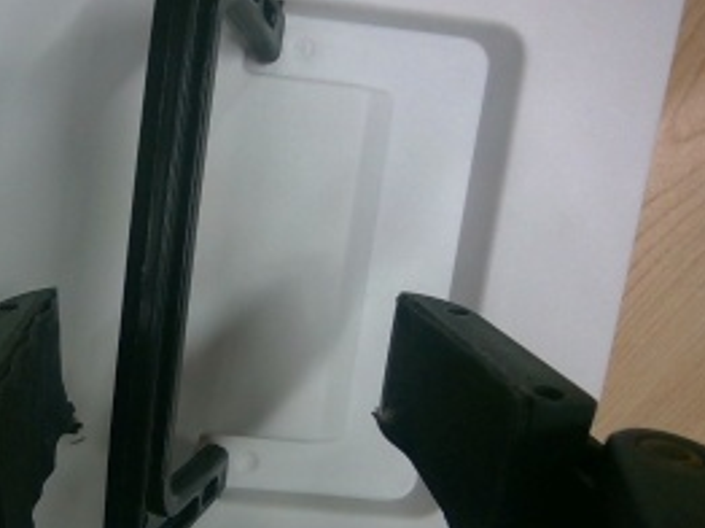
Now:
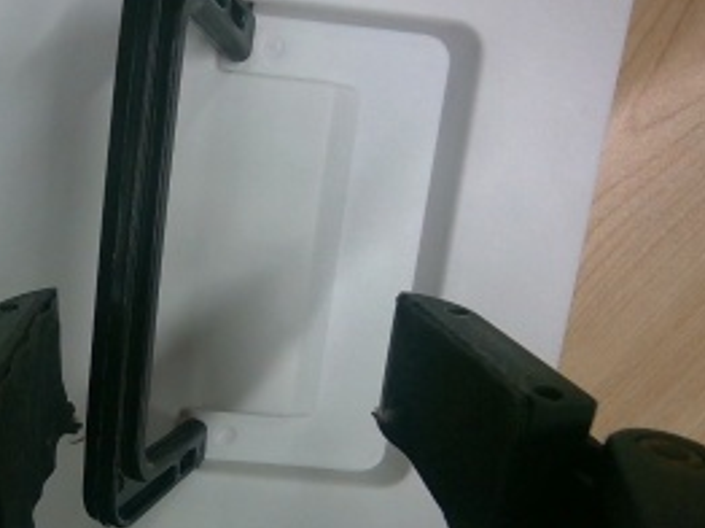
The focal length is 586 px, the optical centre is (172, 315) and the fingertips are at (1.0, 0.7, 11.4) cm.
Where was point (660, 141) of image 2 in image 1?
[700, 154]
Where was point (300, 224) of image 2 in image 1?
[329, 236]
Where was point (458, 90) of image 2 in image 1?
[497, 96]
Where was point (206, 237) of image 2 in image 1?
[230, 248]
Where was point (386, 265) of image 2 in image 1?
[420, 279]
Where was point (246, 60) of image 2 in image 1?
[274, 62]
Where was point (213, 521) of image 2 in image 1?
out of view
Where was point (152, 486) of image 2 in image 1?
[175, 520]
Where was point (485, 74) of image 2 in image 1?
[527, 78]
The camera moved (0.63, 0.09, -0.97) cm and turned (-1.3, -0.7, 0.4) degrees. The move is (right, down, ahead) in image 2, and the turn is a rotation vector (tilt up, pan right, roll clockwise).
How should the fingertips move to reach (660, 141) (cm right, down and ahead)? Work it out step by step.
In image 1: (700, 154)
Lens distortion: small
Without the rotation = (700, 154) rotated by (1.3, 0.7, -0.4) degrees = (715, 134)
Disparity in x = 715 - 660 = 55 px
Pixels from centre = 715 - 172 = 543 px
Depth = (focal length * move right - pixels from centre * move ahead) / disparity = (586 * 0.63 - 543 * (-0.97)) / 55 = (369.18 - (-526.71)) / 55 = 895.89 / 55 = 16.3 cm
Right of the camera = (x - centre x) * depth / focal length = (660 - 172) * 16.3 / 586 = 13.6 cm
Down from the camera = (y - centre y) * depth / focal length = (141 - 315) * 16.3 / 586 = -4.8 cm
From the fingertips = (right, down, depth) - fingertips = (13.6, -4.8, 16.3) - (1.0, 0.7, 11.4) = (12.6, -5.5, 4.9) cm
Between the fingers? no
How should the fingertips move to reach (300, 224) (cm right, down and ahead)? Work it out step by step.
In image 1: (329, 236)
Lens distortion: small
Without the rotation = (329, 236) rotated by (1.3, 0.7, -0.4) degrees = (337, 221)
Disparity in x = 337 - 300 = 37 px
Pixels from centre = 337 - 172 = 165 px
Depth = (focal length * move right - pixels from centre * move ahead) / disparity = (586 * 0.63 - 165 * (-0.97)) / 37 = (369.18 - (-160.05)) / 37 = 529.23 / 37 = 14.3 cm
Right of the camera = (x - centre x) * depth / focal length = (300 - 172) * 14.3 / 586 = 3.1 cm
Down from the camera = (y - centre y) * depth / focal length = (224 - 315) * 14.3 / 586 = -2.2 cm
From the fingertips = (right, down, depth) - fingertips = (3.1, -2.2, 14.3) - (1.0, 0.7, 11.4) = (2.1, -2.9, 2.9) cm
Between the fingers? no
